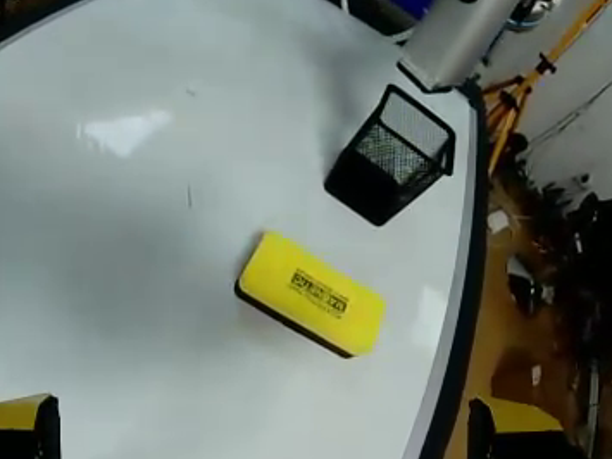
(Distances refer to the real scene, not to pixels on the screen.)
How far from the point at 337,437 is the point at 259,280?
131mm

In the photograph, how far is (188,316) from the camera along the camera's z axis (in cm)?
23.4

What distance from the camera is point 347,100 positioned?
1.439ft

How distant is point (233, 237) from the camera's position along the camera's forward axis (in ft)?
0.915

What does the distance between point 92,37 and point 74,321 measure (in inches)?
12.82

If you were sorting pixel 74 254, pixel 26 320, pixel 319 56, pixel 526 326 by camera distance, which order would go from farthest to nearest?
pixel 526 326 → pixel 319 56 → pixel 74 254 → pixel 26 320

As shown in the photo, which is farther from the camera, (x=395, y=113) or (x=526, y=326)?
(x=526, y=326)

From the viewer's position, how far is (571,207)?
7.845 feet

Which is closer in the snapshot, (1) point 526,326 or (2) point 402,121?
(2) point 402,121

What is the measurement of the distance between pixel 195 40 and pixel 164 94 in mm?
114

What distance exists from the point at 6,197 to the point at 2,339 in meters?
0.111

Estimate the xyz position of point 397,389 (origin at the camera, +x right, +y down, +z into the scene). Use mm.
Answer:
(79, 130, 275)

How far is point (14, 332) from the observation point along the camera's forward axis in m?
0.173

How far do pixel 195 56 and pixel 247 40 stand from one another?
8.7 centimetres

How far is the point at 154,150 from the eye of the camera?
0.286 metres

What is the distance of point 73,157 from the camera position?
249 millimetres

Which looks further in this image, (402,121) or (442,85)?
(402,121)

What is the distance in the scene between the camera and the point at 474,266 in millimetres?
394

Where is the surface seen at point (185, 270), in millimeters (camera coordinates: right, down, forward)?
(-86, 29, 249)

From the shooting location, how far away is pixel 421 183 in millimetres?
294

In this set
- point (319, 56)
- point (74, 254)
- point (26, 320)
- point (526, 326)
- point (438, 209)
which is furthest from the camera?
point (526, 326)

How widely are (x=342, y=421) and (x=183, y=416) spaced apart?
0.116 meters

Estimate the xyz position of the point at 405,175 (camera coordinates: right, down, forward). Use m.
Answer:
(0.086, -0.047, 0.302)
